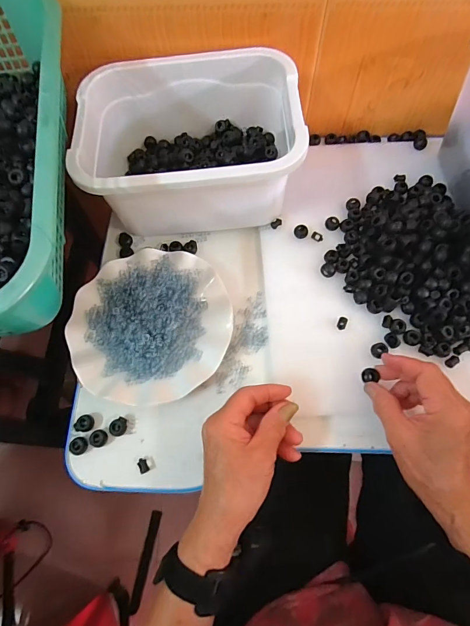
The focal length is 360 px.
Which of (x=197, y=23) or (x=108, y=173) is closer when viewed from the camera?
(x=197, y=23)

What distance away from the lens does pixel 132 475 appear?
368mm

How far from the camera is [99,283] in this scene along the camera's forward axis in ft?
1.414

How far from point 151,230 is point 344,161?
0.292 metres

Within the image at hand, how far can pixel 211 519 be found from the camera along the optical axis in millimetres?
285

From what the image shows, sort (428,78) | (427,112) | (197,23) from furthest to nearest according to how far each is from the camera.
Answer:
(427,112) > (428,78) > (197,23)

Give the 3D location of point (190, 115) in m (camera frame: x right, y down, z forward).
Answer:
(-0.061, -0.268, 0.487)

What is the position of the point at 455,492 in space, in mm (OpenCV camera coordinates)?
(176, 143, 285)

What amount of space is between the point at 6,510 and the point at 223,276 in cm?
109.9

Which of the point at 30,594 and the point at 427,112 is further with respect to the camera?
the point at 30,594

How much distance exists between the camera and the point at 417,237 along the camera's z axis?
1.370ft

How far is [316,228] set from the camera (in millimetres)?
460

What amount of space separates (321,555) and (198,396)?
0.254 metres

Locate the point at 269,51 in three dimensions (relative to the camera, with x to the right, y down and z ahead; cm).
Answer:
(3.9, -29.7, 40.5)

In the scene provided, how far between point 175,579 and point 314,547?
8.75 inches

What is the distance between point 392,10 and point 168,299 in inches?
15.83

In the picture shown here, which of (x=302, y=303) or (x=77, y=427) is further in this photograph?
(x=302, y=303)

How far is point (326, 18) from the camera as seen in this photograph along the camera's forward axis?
402 millimetres

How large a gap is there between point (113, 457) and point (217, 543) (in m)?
0.151

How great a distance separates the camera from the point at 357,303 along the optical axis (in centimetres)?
41.8

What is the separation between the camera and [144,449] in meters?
0.377

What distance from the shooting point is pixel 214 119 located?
1.598ft

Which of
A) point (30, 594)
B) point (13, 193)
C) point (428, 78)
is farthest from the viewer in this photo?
point (30, 594)
